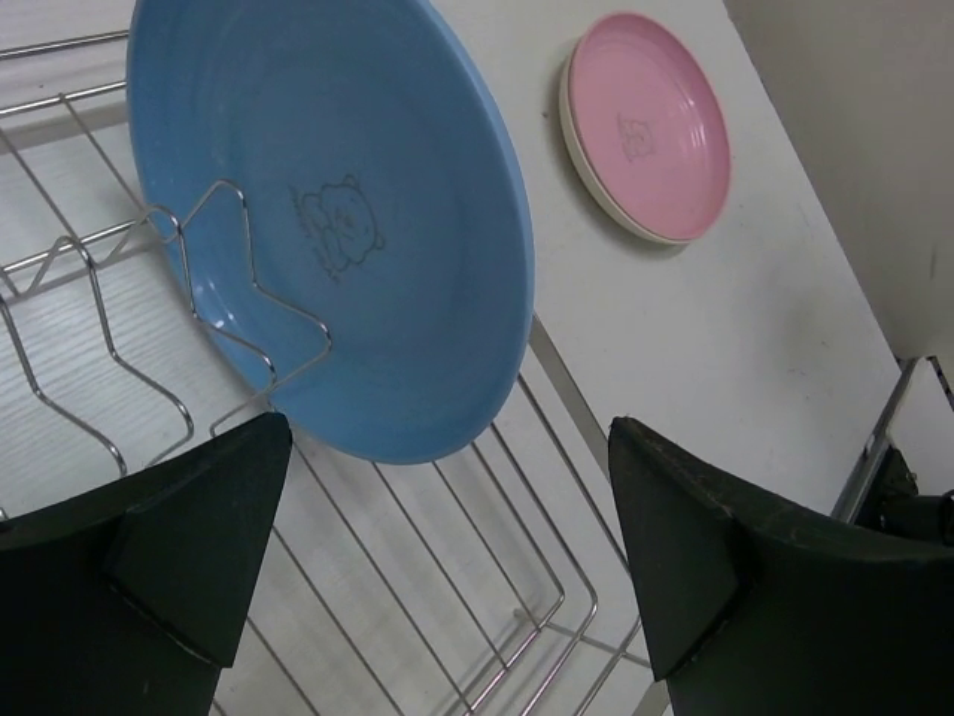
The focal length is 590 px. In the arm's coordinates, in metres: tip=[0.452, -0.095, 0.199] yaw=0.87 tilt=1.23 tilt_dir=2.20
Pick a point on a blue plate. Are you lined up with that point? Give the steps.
Blue plate: at (349, 115)
Where the gripper would land, going straight down: (263, 476)
Offset right in the picture: about -0.016 m (as if seen from straight overhead; perspective puts the point's pixel right of the landing spot)
Offset up in the picture: about 0.113 m
Picture right, in the arm's axes = (cos(yaw), sin(yaw)) = (cos(0.87), sin(0.87)) = (0.645, 0.764)
Picture up, in the arm's axes = (-sin(yaw), cos(yaw)) = (-0.764, 0.645)
Move = offset right * picture right + offset up * picture up = -0.016 * (0.645, 0.764) + 0.113 * (-0.764, 0.645) = (-0.097, 0.061) m
Target = tip + move = (0.452, -0.095) + (-0.097, 0.061) = (0.355, -0.034) m
Distance to move = sqrt((-0.097)^2 + 0.061^2) = 0.115 m
Lined up (within 0.02 m)? 0.115 >= 0.02, so no
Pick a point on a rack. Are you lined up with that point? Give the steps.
Rack: at (455, 585)
Where the gripper would land, going straight down: (263, 476)
Offset right in the picture: about 0.119 m
Offset up in the picture: about -0.058 m
Picture right, in the arm's axes = (cos(yaw), sin(yaw)) = (cos(0.87), sin(0.87)) = (0.645, 0.764)
Picture up, in the arm's axes = (-sin(yaw), cos(yaw)) = (-0.764, 0.645)
Move = offset right * picture right + offset up * picture up = 0.119 * (0.645, 0.764) + (-0.058) * (-0.764, 0.645) = (0.121, 0.054) m
Target = tip + move = (0.452, -0.095) + (0.121, 0.054) = (0.573, -0.041) m
Distance to move = sqrt(0.121^2 + 0.054^2) = 0.133 m
Lined up (within 0.02 m)? 0.133 >= 0.02, so no
